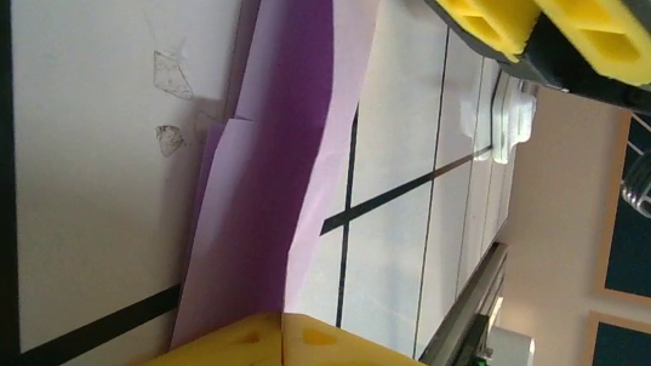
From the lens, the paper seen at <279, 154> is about 9.6cm away.
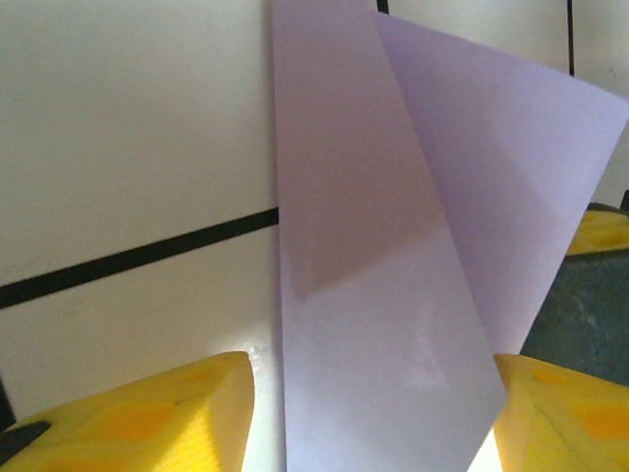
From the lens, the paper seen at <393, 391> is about 9.5cm away.
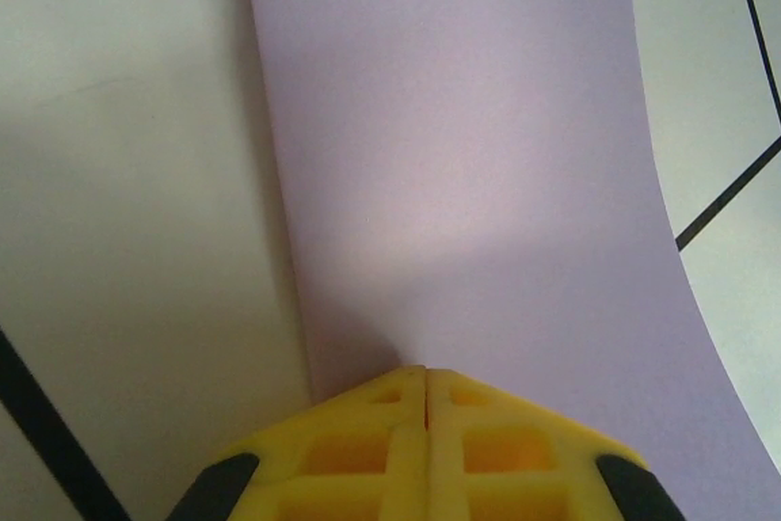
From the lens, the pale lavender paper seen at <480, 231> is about 10.3cm away.
